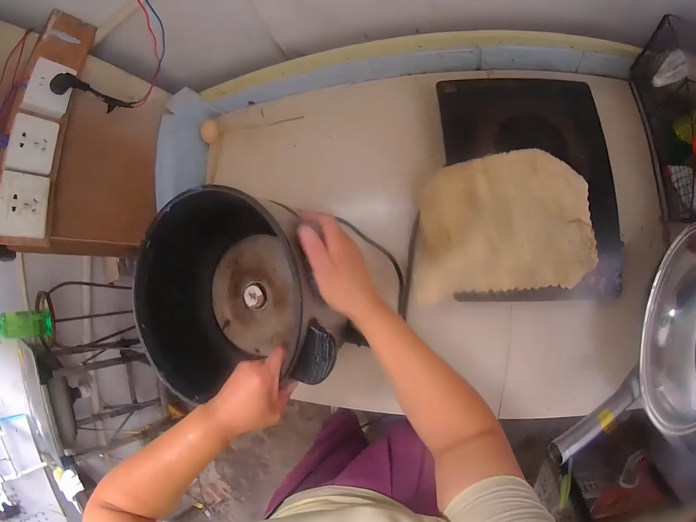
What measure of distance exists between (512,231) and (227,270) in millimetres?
430

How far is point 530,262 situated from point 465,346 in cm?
19.1

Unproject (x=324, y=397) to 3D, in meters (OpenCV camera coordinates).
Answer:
(-0.039, 0.245, 0.553)

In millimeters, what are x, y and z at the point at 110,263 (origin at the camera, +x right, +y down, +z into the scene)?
(-1043, 9, 1165)

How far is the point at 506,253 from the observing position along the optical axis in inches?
15.51

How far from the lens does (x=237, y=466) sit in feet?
4.63

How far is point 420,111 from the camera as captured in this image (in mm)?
531

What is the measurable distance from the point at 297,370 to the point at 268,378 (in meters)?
0.04

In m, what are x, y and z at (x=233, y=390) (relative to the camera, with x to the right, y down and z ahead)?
(-0.118, 0.137, 0.308)

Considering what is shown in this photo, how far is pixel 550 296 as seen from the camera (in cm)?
41.1

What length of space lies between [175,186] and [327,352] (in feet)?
1.52

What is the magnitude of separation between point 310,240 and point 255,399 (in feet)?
0.57

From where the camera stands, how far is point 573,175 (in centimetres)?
35.4

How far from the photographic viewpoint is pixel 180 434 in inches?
10.82

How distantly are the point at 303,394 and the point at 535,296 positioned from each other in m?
0.42

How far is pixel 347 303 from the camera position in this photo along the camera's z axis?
1.091 ft

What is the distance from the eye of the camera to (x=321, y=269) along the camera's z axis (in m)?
0.33

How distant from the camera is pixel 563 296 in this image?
40.6cm
